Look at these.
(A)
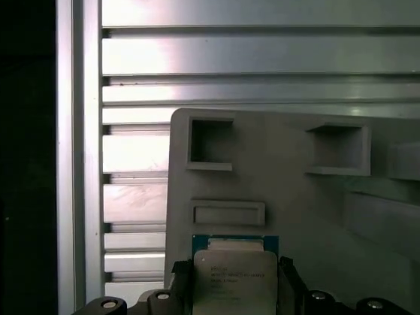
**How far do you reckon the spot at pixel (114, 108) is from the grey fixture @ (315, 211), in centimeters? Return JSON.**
{"estimate_cm": 18.2}

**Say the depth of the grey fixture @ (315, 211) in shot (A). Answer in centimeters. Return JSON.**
{"estimate_cm": 23.6}

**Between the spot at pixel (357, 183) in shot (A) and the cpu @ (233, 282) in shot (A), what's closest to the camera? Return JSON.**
{"estimate": "cpu @ (233, 282) in shot (A)"}

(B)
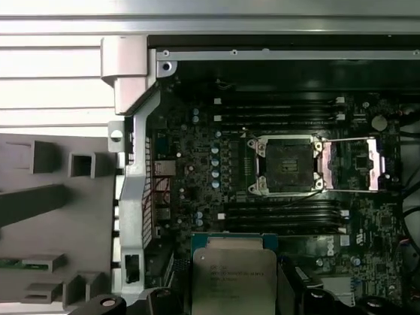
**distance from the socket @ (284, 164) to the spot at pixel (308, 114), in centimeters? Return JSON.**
{"estimate_cm": 6.8}

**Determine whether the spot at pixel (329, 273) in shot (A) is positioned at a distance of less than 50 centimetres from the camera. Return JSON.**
{"estimate": true}

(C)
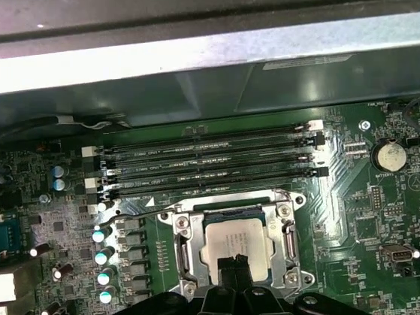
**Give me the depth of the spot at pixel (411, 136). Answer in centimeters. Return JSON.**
{"estimate_cm": 20.6}

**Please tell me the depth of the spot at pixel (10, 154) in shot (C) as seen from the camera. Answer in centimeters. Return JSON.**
{"estimate_cm": 21.0}

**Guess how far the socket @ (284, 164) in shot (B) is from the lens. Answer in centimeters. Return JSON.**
{"estimate_cm": 36.4}

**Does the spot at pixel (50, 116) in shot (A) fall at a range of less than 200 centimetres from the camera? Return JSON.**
{"estimate": true}

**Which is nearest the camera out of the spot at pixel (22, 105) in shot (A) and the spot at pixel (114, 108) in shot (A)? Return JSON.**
{"estimate": "spot at pixel (114, 108) in shot (A)"}

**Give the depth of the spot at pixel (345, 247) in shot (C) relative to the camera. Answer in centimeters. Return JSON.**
{"estimate_cm": 20.7}

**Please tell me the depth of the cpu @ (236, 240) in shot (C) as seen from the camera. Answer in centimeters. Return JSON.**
{"estimate_cm": 19.9}

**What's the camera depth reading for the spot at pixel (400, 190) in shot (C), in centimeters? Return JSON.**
{"estimate_cm": 20.6}

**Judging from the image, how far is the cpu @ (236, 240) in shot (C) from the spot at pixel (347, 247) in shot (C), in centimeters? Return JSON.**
{"estimate_cm": 7.9}

